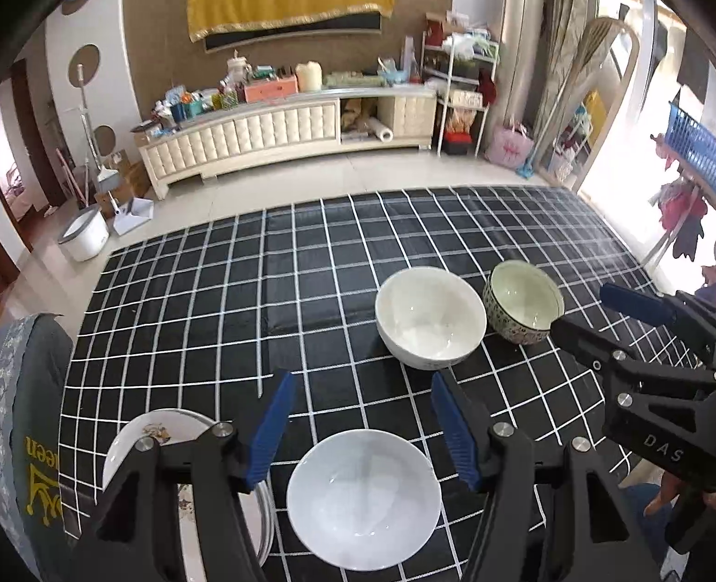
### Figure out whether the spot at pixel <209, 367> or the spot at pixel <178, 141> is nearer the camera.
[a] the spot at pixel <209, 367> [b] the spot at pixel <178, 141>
a

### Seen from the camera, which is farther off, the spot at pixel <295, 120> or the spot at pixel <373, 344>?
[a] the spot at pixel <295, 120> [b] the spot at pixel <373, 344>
a

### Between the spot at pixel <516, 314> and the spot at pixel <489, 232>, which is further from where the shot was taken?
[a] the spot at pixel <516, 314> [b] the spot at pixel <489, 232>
b

